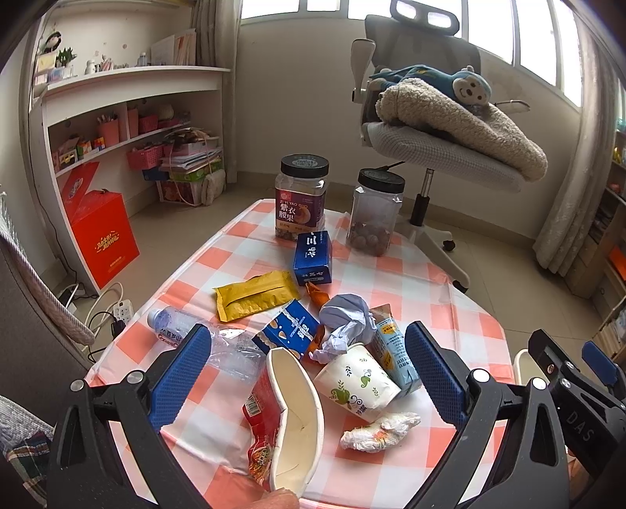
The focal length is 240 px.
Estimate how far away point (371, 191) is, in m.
0.42
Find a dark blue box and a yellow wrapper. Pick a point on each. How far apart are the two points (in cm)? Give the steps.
Dark blue box: pixel (313, 257), depth ~ 40.1 cm
Yellow wrapper: pixel (254, 294), depth ~ 36.5 cm
Offset in the image plane ~ 10.8 cm
Depth offset = 40.1 - 36.5 = 3.6 cm
Distance = sqrt(offset in the image plane**2 + depth offset**2) = sqrt(10.8**2 + 3.6**2) = 11.4 cm
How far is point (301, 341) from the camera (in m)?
0.28
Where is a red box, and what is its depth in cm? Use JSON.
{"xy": [102, 235], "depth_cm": 64.3}
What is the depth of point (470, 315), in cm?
36.2
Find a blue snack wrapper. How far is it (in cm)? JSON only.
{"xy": [290, 329], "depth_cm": 28.3}
